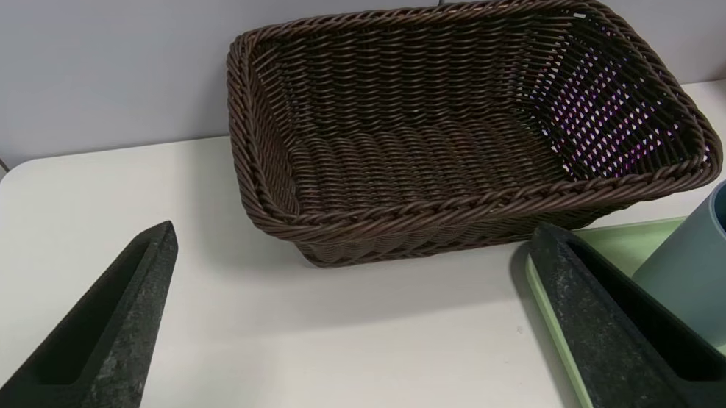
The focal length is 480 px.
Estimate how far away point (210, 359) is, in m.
0.327
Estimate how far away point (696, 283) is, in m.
0.264
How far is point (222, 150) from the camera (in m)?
0.440
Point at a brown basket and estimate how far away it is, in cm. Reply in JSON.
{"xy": [471, 127], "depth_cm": 42.7}
